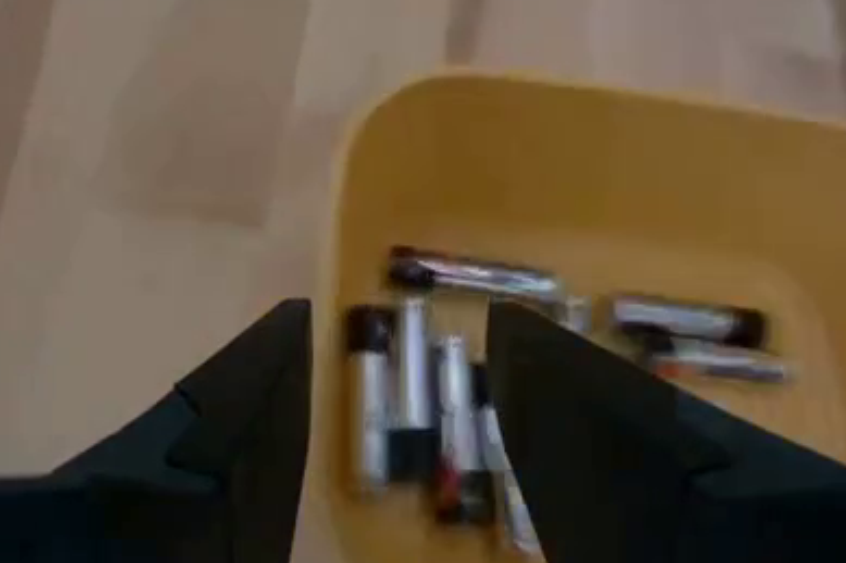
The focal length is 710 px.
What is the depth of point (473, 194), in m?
0.183
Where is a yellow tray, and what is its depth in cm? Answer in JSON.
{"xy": [820, 222], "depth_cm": 18.2}
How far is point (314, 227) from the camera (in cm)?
18.7
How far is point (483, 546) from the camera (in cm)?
16.0
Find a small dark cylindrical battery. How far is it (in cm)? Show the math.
Position in the image: (714, 322)
Edge pixels: (612, 310), (766, 330)
Size in the image = √((766 − 612)² + (330 − 310)²) = 155 px
True size ≈ 4.2 cm
Distance from the camera = focal length × true size / size in the image = 710 × 4.2 / 155 = 19.2 cm
